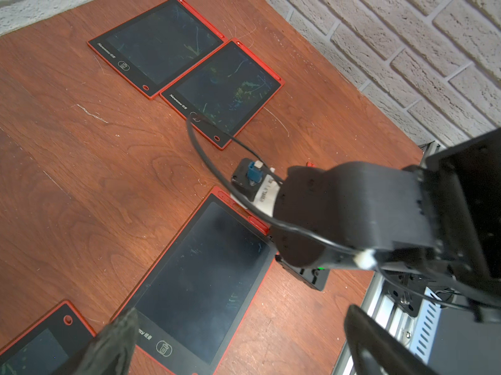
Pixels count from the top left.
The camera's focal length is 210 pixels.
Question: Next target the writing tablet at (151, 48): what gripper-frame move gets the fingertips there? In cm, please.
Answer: left: 17.0cm, up: 13.4cm, forward: 39.4cm

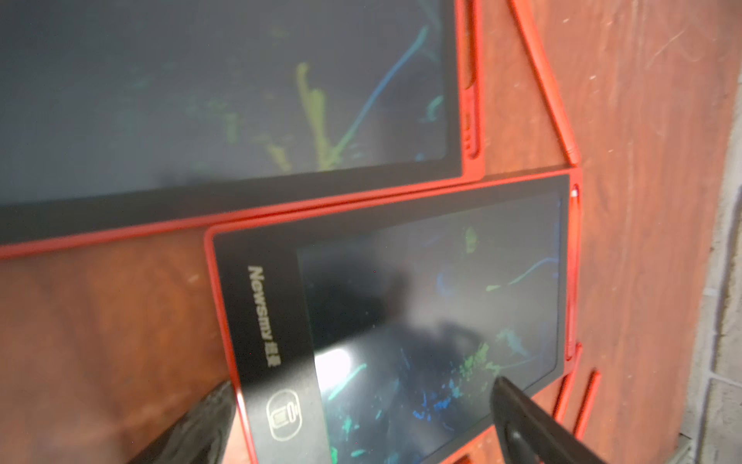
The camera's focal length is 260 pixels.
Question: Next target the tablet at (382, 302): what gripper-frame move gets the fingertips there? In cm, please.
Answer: right: 0.7cm, up: 1.3cm, forward: 2.8cm

